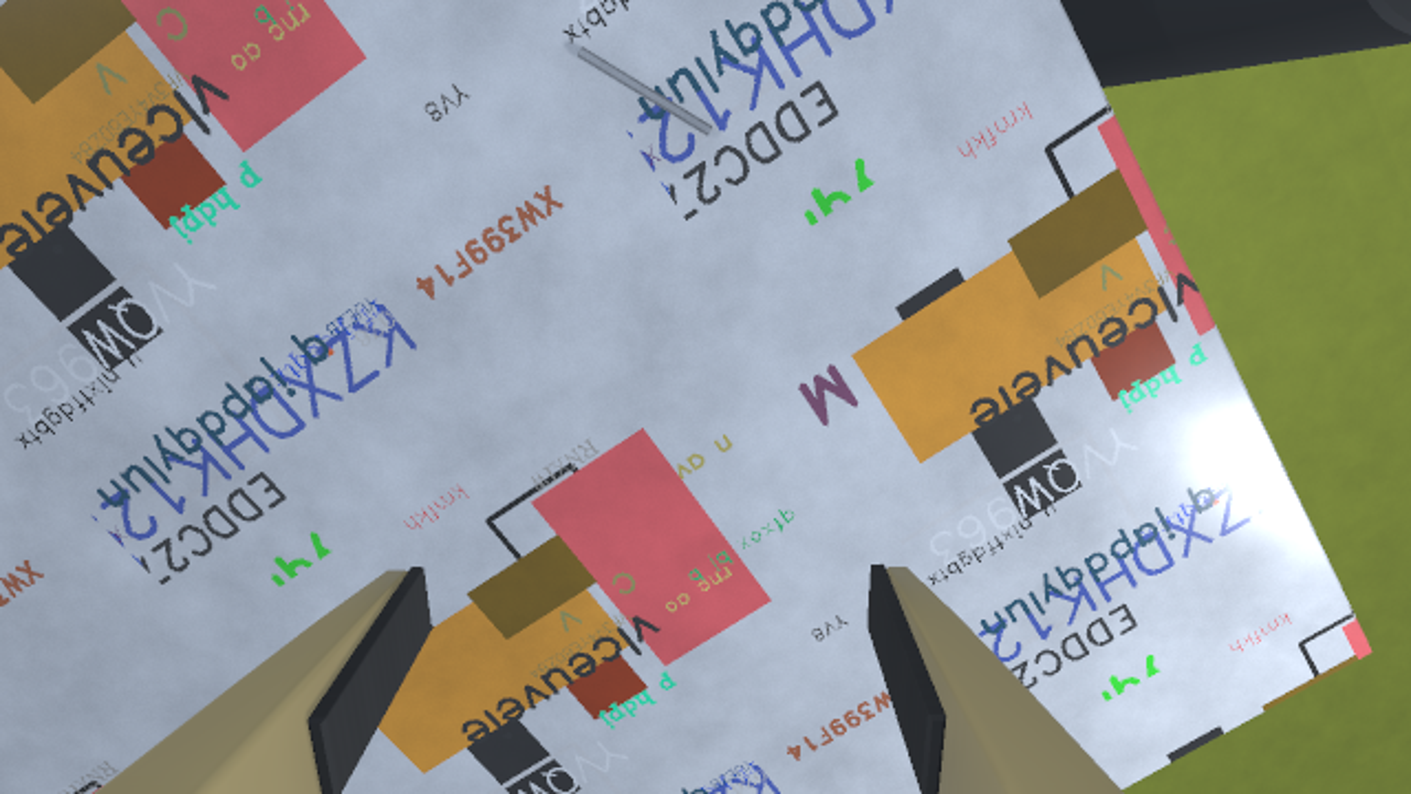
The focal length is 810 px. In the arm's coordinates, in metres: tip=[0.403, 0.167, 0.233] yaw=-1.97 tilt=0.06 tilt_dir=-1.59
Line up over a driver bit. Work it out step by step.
Driver bit: at (644, 91)
Spot straight below the gripper: (656, 308)
Offset right in the picture ~ -0.002 m
Offset up in the picture ~ 0.092 m
Picture right, in the arm's axes = (cos(yaw), sin(yaw)) = (cos(-1.97), sin(-1.97)) = (-0.389, -0.921)
Picture up, in the arm's axes = (-sin(yaw), cos(yaw)) = (0.921, -0.389)
Move = offset right * picture right + offset up * picture up = -0.002 * (-0.389, -0.921) + 0.092 * (0.921, -0.389) = (0.086, -0.034) m
Goal = tip + move = (0.403, 0.167) + (0.086, -0.034) = (0.489, 0.133) m
Length of the move = sqrt(0.086**2 + (-0.034)**2) = 0.092 m
Already lined up (within 0.02 m)? 0.092 >= 0.02, so no
